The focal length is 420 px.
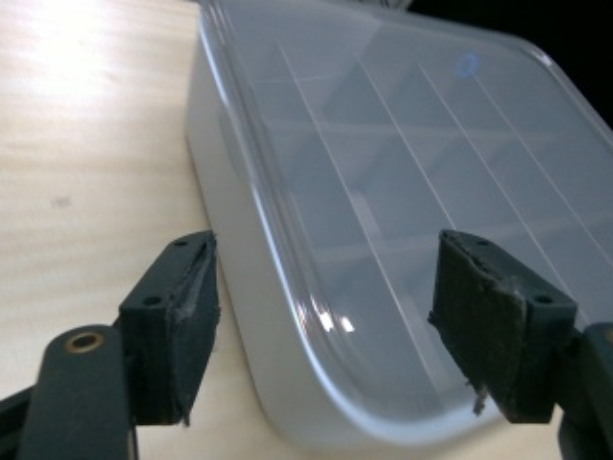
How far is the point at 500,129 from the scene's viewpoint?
0.983ft

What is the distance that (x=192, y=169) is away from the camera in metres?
0.254

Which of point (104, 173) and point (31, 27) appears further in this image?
point (31, 27)

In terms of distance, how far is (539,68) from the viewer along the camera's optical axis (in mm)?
355

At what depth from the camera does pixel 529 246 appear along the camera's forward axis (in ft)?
0.824

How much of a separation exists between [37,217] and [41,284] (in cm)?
3.6

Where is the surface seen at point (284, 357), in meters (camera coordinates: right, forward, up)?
(-0.009, 0.165, -0.050)

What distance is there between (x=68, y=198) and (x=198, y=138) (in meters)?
0.075

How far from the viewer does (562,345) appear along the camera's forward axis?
0.230 ft

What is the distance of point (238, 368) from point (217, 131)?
0.118 meters

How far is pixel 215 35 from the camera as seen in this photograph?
0.203 metres

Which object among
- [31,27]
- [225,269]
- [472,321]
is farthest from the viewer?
[31,27]

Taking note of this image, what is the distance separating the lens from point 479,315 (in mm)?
84

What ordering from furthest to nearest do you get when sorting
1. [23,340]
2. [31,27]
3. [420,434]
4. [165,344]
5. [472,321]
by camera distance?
[31,27] → [23,340] → [420,434] → [472,321] → [165,344]

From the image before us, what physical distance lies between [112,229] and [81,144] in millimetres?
58

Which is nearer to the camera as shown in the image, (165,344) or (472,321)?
(165,344)

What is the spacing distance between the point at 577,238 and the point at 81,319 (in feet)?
0.946

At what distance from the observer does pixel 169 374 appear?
67 millimetres

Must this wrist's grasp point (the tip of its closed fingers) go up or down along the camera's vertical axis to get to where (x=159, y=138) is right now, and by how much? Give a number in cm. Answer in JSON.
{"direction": "up", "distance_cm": 6.4}

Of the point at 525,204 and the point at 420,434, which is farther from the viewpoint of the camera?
the point at 525,204

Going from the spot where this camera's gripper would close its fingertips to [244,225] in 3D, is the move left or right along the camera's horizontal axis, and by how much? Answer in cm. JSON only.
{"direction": "left", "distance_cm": 3.5}

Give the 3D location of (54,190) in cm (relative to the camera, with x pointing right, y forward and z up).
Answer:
(-13.0, 21.1, 2.0)

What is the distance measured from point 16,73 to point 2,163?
6.7 centimetres

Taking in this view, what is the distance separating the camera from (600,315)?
236 mm

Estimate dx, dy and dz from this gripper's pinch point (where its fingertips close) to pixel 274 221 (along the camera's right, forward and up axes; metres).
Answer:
(-0.019, 0.045, 0.011)

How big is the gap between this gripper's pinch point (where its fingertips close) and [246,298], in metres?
0.089

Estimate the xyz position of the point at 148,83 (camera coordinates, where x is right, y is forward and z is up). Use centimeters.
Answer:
(-10.6, 27.6, 9.9)
